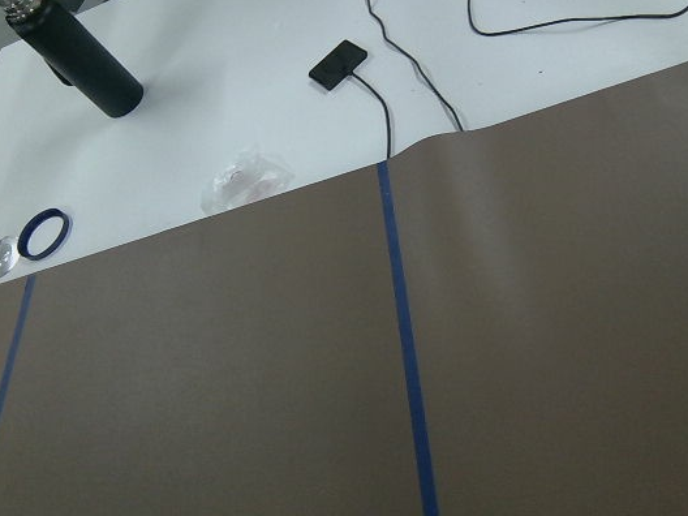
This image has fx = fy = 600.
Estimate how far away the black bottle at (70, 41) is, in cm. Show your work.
Physical size ~ 6.8 cm
Edges: (49, 63), (83, 29)
Size in the image = sqrt((83 - 49)**2 + (63 - 29)**2) = 48 px
Distance = focal length * physical size / size in the image = 600 * 6.8 / 48 = 85.0 cm
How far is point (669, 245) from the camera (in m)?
0.424
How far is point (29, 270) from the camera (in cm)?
80.3
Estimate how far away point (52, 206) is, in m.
0.870
